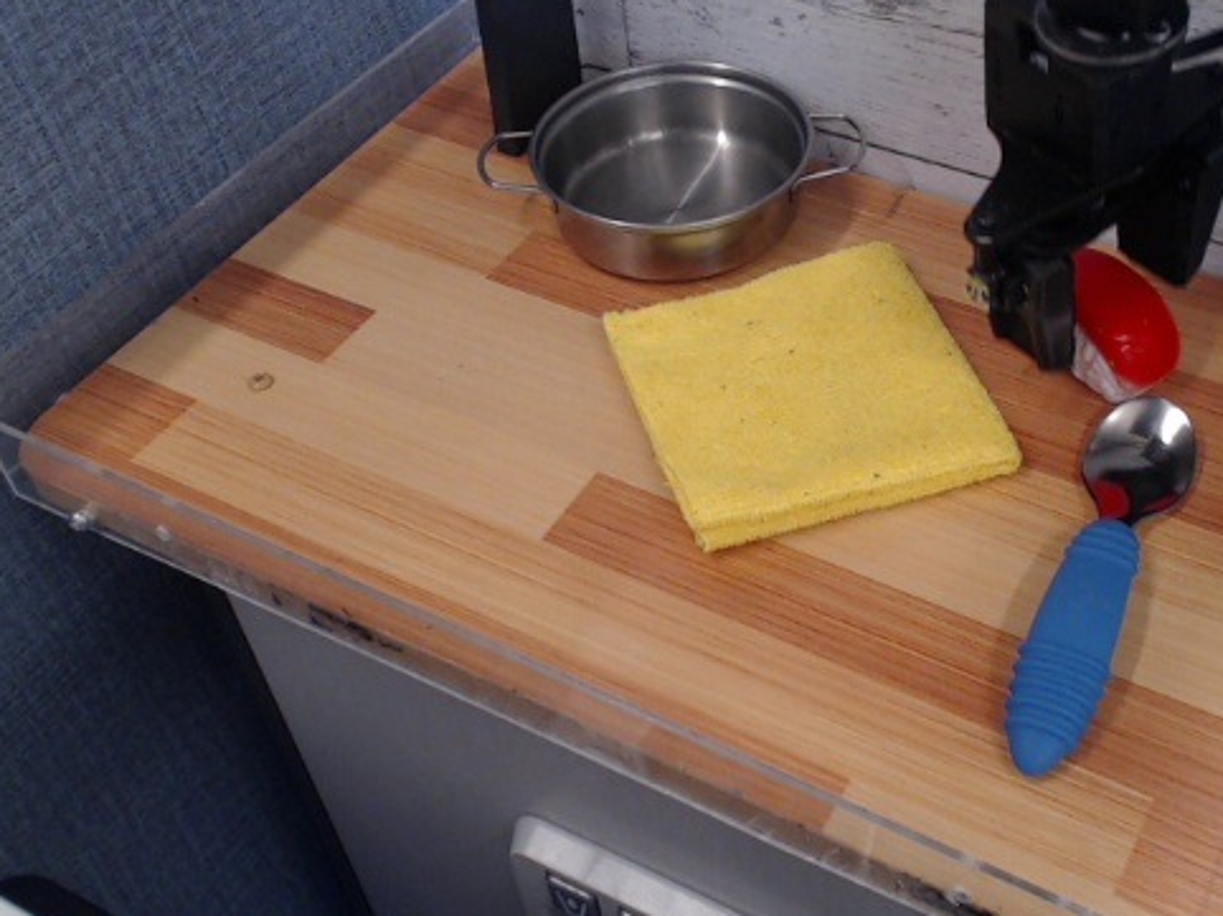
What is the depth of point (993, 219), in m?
0.425
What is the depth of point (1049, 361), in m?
0.463
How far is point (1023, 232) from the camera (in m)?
0.436
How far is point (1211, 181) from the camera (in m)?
0.462
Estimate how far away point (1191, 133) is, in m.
0.457
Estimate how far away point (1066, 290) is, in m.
0.444
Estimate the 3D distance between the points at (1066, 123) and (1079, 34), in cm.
3.0
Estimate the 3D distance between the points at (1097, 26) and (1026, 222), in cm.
5.5
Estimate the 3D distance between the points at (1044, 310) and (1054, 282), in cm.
0.9
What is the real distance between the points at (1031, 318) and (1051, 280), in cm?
1.4
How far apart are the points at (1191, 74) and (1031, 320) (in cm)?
8.9
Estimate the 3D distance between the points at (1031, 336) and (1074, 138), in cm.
6.0
